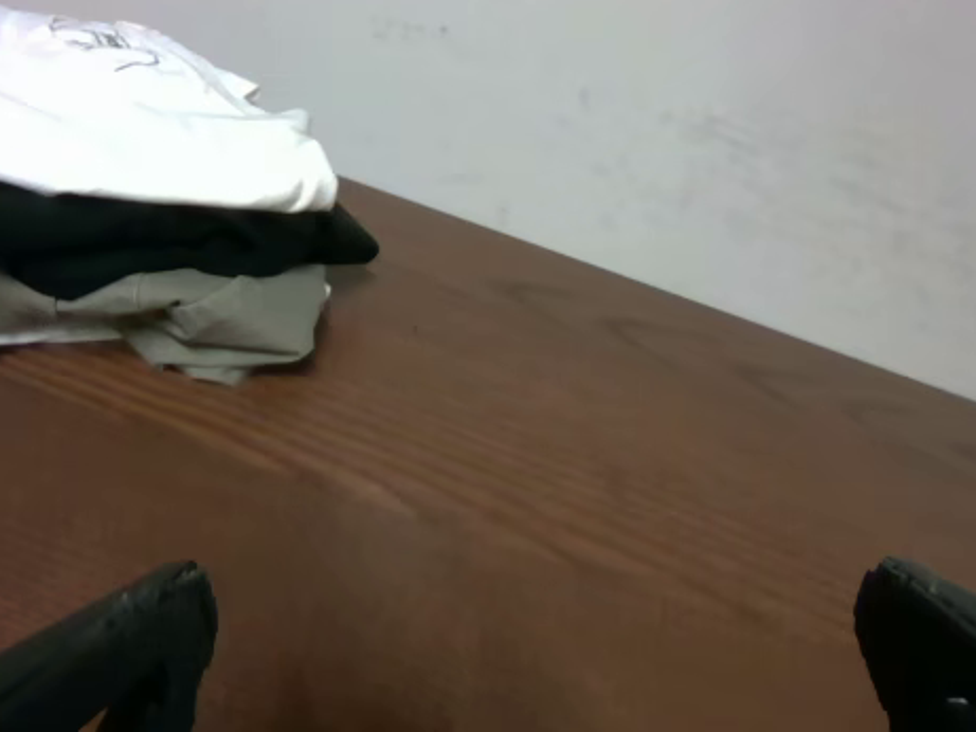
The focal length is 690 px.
Work out how much the end effector should move sideways and vertically to point at the white garment at (x=53, y=104). Reply in plain English.
Jog 0.210 meters left and 0.039 meters up.
Does the end effector have to travel left to line up with the black fabric at (x=66, y=242)? True or false?
True.
Which direction and how far sideways to align the fingertips with the beige cloth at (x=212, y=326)? Reply in plain English.
It's 0.153 meters left.
Is the gripper going to be short of the beige cloth even after moving 0.34 meters in the direction it points? True or false?
False.
What is the depth gap between the gripper fingertips and the black fabric at (x=66, y=242), along the approach direction only? Reply in plain English.
Roughly 0.199 meters.
The white garment at (x=53, y=104) — how far ahead of the fingertips along the approach axis? Reply in plain English.
Approximately 0.239 meters.
